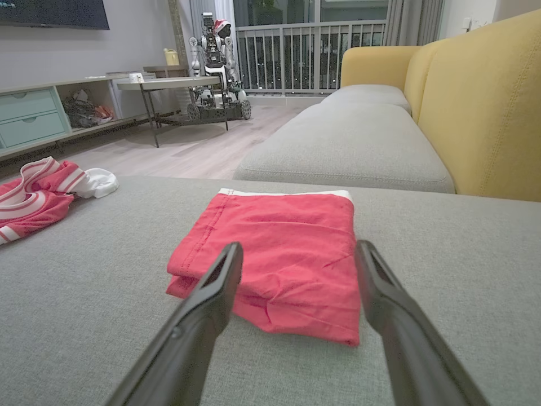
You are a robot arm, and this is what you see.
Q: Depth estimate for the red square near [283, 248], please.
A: 0.8 feet.
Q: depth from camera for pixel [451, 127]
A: 2.5 feet.
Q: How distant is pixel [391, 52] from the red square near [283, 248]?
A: 9.5 feet.
